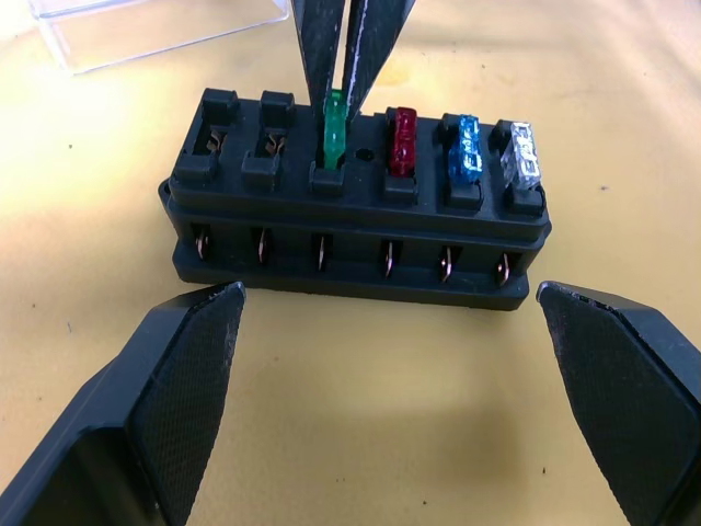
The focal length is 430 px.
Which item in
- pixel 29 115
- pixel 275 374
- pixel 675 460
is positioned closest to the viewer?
pixel 675 460

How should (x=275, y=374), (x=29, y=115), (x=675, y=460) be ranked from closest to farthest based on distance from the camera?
(x=675, y=460) < (x=275, y=374) < (x=29, y=115)

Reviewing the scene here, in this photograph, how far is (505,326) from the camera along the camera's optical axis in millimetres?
122

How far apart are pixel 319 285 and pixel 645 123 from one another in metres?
0.151

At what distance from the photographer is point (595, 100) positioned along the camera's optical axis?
0.584 feet

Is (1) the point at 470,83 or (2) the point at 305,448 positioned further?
(1) the point at 470,83

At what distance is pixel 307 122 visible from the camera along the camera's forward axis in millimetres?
118

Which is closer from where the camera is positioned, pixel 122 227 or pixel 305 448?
pixel 305 448

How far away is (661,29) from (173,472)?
10.59 inches

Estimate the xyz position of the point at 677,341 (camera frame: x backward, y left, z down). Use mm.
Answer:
(-67, -51, 13)

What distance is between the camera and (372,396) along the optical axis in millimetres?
107

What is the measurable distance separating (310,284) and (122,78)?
0.116 meters

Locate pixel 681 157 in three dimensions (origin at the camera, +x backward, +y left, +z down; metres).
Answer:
(-0.162, -0.126, -0.039)

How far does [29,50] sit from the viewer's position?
16.7 cm

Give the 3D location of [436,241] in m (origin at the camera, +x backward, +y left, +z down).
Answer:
(-0.109, -0.022, -0.004)

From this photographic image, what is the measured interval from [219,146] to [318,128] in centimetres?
2.6

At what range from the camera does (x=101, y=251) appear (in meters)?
0.123

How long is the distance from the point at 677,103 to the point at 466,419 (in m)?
0.169

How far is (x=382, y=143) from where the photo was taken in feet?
0.379

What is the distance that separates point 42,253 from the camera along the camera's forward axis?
121 mm

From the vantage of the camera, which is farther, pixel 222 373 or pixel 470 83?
pixel 470 83

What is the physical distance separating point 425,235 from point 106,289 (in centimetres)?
8.6

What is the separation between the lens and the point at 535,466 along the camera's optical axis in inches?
3.96
